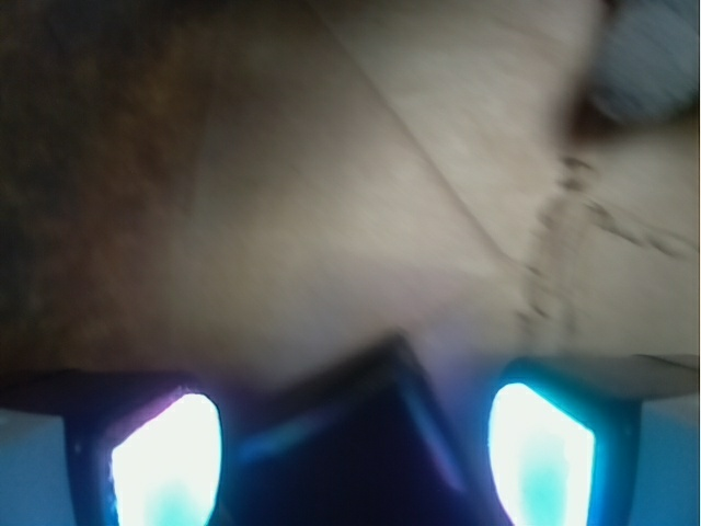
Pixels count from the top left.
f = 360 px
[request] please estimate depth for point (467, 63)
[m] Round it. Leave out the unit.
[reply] 0.08
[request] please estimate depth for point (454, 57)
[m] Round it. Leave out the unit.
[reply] 0.08
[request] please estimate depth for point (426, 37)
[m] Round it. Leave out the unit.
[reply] 0.08
